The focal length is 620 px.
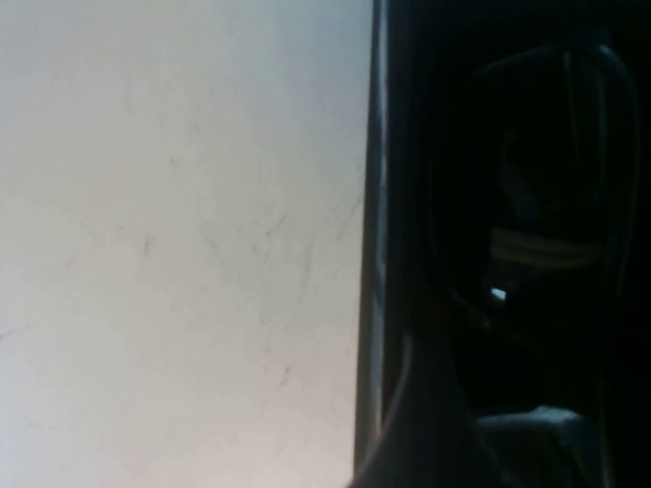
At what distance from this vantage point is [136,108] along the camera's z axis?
0.154m

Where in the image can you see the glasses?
(540,249)

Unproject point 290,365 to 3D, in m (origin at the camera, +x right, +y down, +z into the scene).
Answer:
(-0.009, 0.029, 0.162)

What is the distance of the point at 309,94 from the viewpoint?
0.499 ft

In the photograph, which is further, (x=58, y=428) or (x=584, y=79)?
(x=58, y=428)

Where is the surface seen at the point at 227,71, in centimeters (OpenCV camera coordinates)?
(-2.4, -4.6, 15.2)

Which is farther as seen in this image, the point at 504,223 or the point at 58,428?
the point at 58,428

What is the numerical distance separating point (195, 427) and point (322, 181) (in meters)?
0.074

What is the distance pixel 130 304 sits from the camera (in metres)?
0.161

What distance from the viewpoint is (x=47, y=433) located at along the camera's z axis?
16.8 cm

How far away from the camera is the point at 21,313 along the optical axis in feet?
0.535

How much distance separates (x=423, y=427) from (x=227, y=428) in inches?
3.65

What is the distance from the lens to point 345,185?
155 millimetres

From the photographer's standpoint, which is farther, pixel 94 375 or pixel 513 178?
pixel 94 375

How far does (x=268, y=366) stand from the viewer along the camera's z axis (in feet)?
0.533

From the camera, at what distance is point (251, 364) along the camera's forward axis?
16.2cm

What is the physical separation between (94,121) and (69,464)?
92 mm

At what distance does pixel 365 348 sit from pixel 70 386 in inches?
3.11
